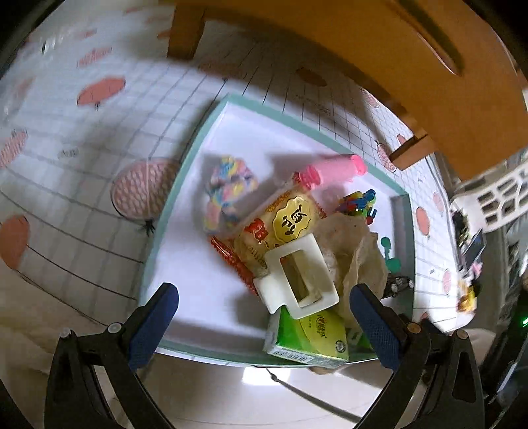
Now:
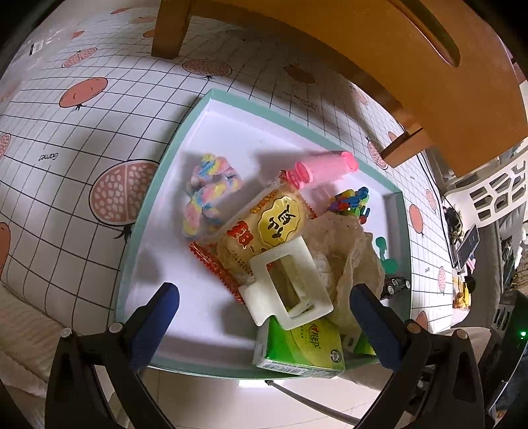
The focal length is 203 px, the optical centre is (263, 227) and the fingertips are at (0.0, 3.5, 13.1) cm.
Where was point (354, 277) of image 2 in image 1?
[360, 274]
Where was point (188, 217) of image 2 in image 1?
[208, 214]
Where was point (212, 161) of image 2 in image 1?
[231, 162]
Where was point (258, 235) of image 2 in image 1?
[273, 232]
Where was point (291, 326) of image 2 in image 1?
[301, 316]
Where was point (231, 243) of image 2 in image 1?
[248, 238]
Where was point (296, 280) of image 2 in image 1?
[306, 273]
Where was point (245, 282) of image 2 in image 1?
[259, 275]
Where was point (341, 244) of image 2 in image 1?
[348, 242]
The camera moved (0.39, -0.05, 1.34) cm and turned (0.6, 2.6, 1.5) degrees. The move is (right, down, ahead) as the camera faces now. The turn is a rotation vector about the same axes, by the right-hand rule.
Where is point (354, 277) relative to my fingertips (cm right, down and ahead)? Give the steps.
In image 1: (360, 274)
Lens distortion: too large to triangulate
Estimated depth ≈ 14.0 cm
Right of the camera ≈ 7.0 cm
Down from the camera ≈ 3.8 cm
From the fingertips = (right, down, depth) − fingertips = (7.0, 3.8, 14.0) − (0.0, 3.5, 13.1) = (7.0, 0.3, 0.9) cm
If I closed now, would that point be between the fingertips? no
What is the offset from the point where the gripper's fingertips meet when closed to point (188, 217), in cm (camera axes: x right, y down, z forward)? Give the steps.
In image 1: (208, 214)
Lens distortion: too large to triangulate
Estimated depth ≈ 13.3 cm
Right of the camera ≈ -5.2 cm
Down from the camera ≈ -0.6 cm
From the fingertips = (right, down, depth) − fingertips = (-5.2, -0.6, 13.3) − (0.0, 3.5, 13.1) = (-5.2, -4.1, 0.2) cm
If I closed now, would that point be between the fingertips? no
